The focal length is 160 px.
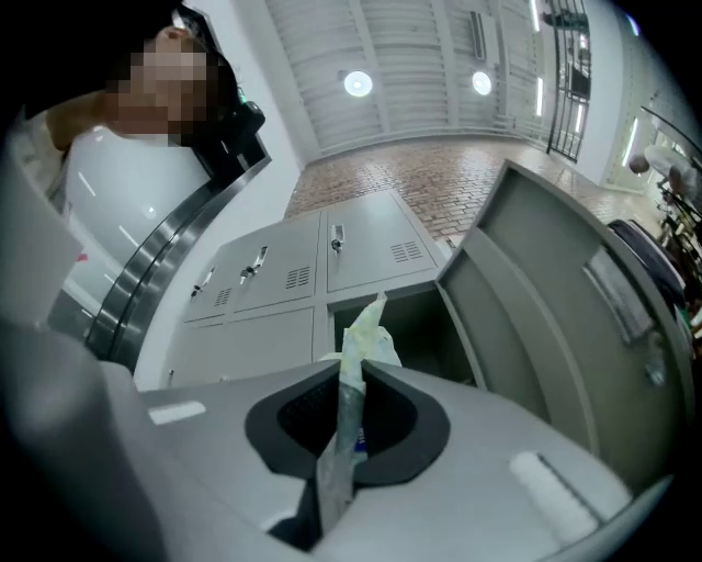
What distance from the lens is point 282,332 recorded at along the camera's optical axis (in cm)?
32.8

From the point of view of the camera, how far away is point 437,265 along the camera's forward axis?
1.116 ft

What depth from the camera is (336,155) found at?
9.722 ft

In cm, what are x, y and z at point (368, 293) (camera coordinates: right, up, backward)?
(3.2, -3.2, -34.0)

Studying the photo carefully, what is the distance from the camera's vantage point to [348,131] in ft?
9.358

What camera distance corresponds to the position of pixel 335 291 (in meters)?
0.364

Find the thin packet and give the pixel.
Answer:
[368,335]

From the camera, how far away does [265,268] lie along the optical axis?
48.5 centimetres

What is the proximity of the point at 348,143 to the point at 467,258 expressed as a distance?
3924 mm

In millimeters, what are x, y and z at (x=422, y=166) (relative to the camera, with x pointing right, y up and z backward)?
(823, 1311, -1634)

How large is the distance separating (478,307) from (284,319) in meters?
0.372

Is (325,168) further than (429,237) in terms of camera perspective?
Yes

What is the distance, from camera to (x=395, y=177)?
5.182 feet

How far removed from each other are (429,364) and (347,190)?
1734 mm

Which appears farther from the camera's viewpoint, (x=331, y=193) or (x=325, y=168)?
(x=325, y=168)

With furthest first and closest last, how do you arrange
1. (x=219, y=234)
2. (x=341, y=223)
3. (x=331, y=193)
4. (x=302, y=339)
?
(x=331, y=193) > (x=219, y=234) > (x=341, y=223) > (x=302, y=339)

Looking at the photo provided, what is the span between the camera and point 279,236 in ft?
1.923

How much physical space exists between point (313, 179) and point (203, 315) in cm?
244.0
